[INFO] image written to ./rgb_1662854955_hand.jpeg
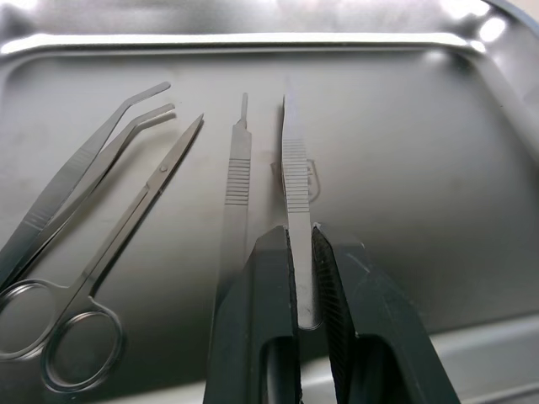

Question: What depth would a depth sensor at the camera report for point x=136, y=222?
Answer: 11.9 cm

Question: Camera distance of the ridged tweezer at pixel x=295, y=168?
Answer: 12.5 cm

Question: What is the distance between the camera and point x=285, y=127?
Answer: 13.6 cm

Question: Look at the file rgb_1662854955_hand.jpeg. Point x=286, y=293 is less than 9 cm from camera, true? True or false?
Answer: True

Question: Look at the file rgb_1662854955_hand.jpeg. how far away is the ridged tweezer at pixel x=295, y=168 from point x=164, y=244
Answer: 5.5 cm

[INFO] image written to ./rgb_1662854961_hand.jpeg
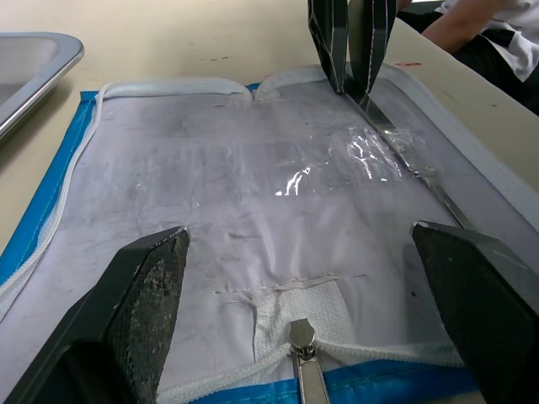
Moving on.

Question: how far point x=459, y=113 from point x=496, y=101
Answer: 2.7 cm

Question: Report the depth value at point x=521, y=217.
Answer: 10.5 cm

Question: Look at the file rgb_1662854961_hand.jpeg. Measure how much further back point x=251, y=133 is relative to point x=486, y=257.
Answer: 7.7 cm

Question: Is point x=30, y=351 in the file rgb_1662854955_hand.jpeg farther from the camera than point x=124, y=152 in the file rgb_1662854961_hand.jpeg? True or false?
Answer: False

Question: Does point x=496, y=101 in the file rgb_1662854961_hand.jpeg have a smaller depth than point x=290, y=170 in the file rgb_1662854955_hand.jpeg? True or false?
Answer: False

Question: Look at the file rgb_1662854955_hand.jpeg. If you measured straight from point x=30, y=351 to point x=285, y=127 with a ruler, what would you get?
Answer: 11.3 cm

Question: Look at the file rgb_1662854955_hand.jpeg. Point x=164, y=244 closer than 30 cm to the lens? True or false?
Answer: True

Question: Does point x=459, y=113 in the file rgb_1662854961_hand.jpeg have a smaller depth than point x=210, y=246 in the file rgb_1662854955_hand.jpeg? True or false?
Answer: False

